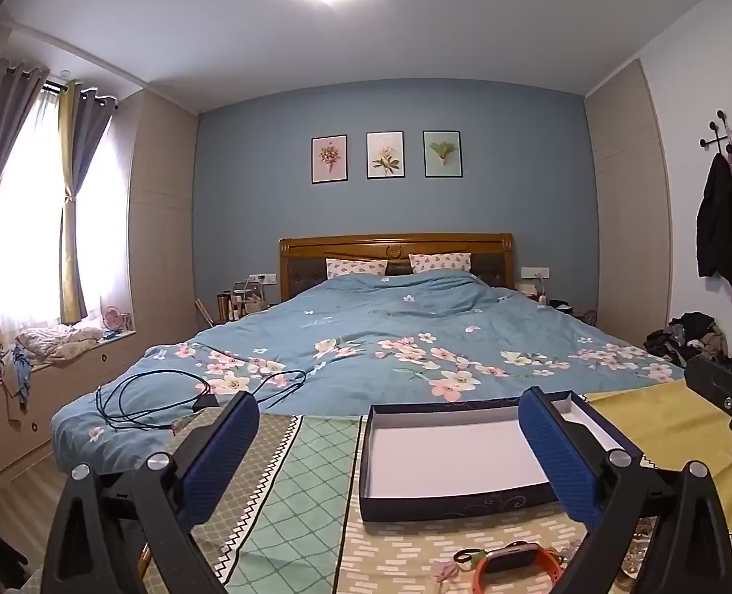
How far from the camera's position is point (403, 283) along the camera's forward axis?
212.9 cm

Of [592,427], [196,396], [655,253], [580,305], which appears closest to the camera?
[592,427]

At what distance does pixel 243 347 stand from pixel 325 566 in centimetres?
103.2

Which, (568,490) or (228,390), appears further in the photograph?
(228,390)

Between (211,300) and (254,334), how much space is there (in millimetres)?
1778

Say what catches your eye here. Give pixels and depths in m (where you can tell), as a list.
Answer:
- orange-strap watch [514, 572]
- patterned cloth [289, 487]: 0.291 m

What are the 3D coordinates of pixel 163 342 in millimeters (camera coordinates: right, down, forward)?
(-1676, 370, 2275)

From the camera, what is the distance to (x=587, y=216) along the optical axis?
223.4 cm

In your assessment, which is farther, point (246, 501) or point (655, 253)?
point (655, 253)

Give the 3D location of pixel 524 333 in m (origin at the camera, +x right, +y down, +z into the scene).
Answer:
(0.616, 0.140, 1.149)

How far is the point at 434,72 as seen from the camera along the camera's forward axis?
7.094 ft

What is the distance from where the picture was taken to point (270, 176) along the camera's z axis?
2.539 m

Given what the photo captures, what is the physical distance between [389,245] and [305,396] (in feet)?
6.209

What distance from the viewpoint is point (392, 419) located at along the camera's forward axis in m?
0.414

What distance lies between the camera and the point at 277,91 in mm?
2397

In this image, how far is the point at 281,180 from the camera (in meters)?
2.532

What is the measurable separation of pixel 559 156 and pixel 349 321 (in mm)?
2348

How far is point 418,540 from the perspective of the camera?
213 millimetres
